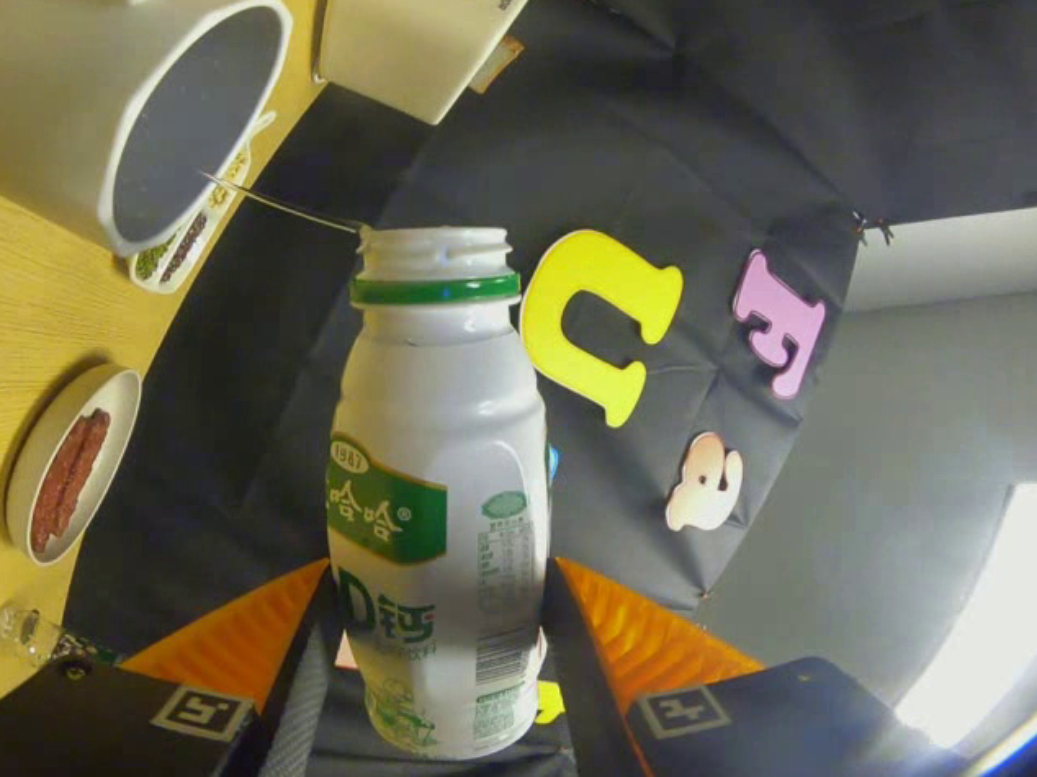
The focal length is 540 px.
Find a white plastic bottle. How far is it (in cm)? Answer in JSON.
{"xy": [437, 481], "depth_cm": 10.1}
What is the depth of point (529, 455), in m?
0.110
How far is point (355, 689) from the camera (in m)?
0.815
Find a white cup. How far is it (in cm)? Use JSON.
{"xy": [85, 100], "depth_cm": 7.1}
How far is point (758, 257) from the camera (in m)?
1.109
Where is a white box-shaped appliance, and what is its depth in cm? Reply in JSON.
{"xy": [417, 25], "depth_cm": 40.9}
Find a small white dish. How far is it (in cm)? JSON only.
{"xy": [69, 481], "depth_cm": 37.1}
